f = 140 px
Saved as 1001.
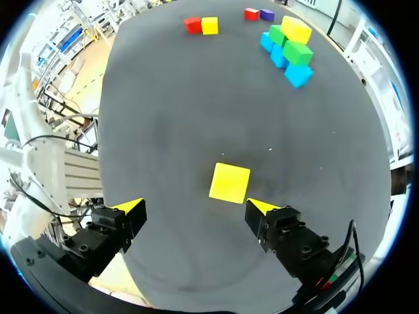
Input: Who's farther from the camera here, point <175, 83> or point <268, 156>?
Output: Point <175, 83> is deeper.
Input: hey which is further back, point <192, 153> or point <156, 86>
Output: I'd go with point <156, 86>.
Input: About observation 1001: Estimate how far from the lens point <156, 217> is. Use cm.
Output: Looks like 14.2 cm.
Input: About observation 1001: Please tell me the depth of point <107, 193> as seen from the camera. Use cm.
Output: About 15.6 cm from the camera.
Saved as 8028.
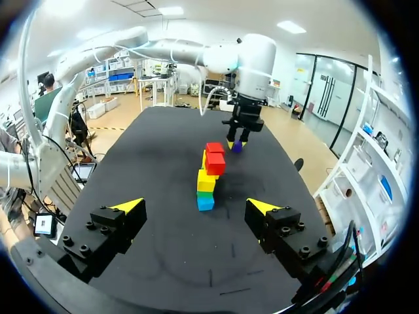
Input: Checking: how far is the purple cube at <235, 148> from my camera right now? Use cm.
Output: Somewhere near 46.8 cm.
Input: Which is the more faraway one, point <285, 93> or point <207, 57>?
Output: Farther: point <285, 93>
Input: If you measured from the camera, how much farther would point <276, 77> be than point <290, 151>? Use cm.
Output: Roughly 172.2 cm.
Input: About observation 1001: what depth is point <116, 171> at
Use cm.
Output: Roughly 16.1 cm from the viewpoint.
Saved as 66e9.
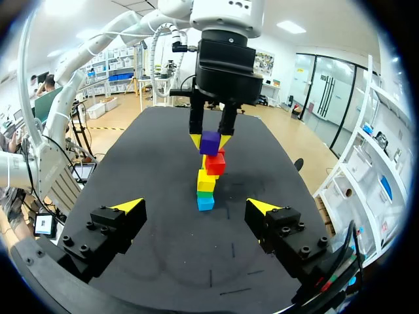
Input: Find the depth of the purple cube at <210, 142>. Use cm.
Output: Depth: 22.5 cm.
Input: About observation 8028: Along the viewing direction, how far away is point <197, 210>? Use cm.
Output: The camera is 28.4 cm from point <197, 210>.
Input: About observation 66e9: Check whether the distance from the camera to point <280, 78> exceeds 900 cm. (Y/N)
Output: N.
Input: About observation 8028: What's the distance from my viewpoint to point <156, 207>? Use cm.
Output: Maybe 27.7 cm.
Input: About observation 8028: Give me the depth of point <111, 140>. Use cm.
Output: Maybe 172.2 cm.
